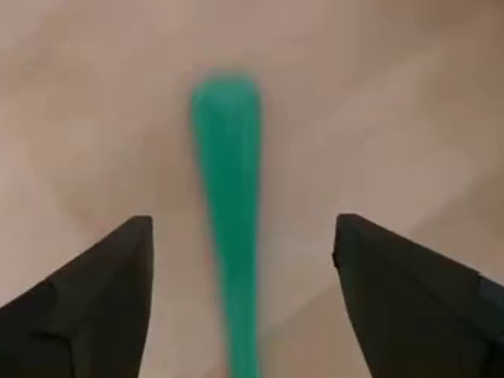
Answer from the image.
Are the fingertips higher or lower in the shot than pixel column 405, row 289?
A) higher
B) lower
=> A
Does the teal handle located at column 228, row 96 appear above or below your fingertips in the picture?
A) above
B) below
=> A
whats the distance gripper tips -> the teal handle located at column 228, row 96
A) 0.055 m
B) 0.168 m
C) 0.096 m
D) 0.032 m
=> A
